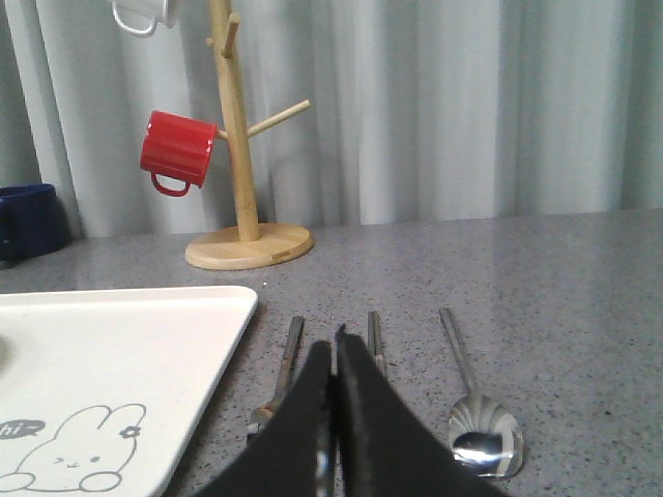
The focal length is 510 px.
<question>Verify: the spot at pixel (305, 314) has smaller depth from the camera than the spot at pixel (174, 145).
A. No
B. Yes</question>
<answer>B</answer>
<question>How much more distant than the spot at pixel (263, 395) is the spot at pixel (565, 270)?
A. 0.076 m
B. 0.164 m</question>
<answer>B</answer>
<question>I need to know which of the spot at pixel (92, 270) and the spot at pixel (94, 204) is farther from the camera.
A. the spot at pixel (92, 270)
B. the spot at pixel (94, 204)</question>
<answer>B</answer>
